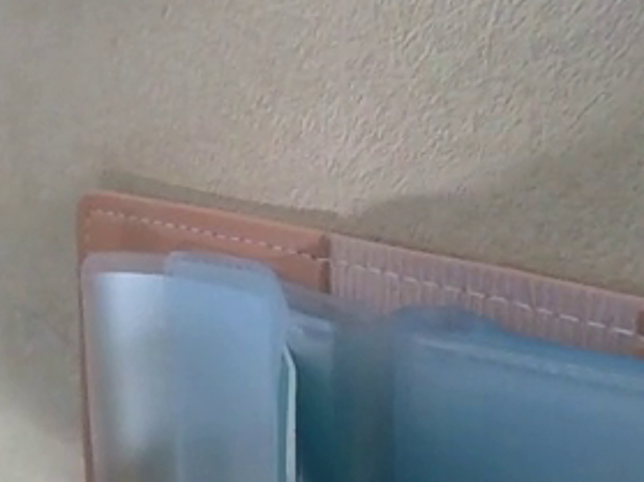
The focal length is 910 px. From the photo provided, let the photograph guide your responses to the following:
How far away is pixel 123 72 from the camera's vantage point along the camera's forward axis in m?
0.150

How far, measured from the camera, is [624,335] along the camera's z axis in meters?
0.090

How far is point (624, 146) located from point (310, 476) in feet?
0.201

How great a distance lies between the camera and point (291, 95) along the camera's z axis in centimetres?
12.1

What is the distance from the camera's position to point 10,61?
6.99 inches

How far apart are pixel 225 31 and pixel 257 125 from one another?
1.4 centimetres

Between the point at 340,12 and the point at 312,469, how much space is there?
0.194 feet

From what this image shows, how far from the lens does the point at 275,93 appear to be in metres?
0.124

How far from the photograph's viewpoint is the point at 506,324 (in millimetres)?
101

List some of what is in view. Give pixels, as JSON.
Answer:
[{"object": "thin leaf", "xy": [289, 473]}]

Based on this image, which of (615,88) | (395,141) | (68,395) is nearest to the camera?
(615,88)

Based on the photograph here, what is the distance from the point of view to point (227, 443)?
13.9cm

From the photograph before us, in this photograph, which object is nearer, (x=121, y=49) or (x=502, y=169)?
(x=502, y=169)

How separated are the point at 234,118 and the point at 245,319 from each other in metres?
0.028

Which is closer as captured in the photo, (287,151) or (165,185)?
(287,151)

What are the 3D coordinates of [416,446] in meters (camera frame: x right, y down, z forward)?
(0.012, 0.025, 0.111)

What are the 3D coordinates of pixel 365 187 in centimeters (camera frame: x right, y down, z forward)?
(0.5, -0.6, 11.4)

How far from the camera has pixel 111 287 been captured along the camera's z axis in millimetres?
157
